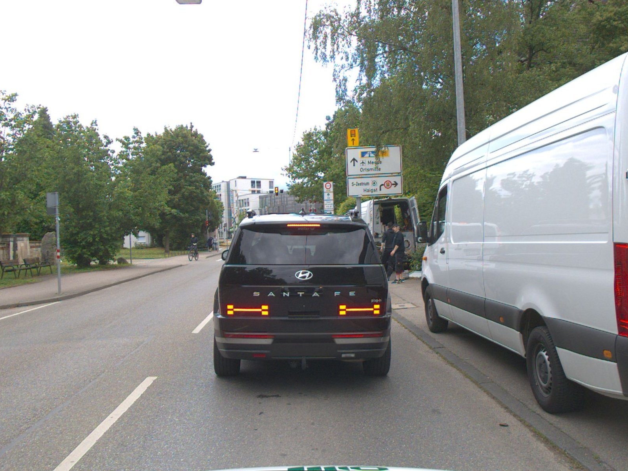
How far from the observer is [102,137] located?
32135mm

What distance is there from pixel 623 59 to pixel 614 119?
1.38 ft

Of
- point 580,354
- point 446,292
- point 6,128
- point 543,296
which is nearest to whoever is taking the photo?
point 580,354

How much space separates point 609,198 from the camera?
430 cm

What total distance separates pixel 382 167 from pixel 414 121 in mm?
3640

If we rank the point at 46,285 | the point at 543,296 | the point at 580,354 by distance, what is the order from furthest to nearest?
the point at 46,285 > the point at 543,296 > the point at 580,354

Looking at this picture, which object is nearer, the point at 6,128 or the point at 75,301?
the point at 75,301

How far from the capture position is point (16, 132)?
23.4 m

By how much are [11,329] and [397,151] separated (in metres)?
14.8

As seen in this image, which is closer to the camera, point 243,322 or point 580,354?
point 580,354

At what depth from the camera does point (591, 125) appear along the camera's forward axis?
455cm

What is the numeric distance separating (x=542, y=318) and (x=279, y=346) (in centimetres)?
244

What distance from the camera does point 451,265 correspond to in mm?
8344

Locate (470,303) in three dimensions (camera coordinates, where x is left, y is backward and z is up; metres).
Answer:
(-1.86, -7.56, -0.77)

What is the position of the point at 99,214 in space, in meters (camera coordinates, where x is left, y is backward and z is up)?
(10.83, -31.78, 1.00)

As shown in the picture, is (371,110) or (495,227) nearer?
(495,227)

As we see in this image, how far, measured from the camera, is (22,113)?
2145 centimetres

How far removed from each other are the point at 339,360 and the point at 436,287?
355 cm

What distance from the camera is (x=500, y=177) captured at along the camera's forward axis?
6494 mm

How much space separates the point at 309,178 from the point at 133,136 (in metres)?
29.6

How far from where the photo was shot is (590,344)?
4.60 metres

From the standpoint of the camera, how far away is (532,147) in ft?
18.7

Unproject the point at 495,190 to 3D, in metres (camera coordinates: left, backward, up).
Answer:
(-1.89, -6.62, 0.44)
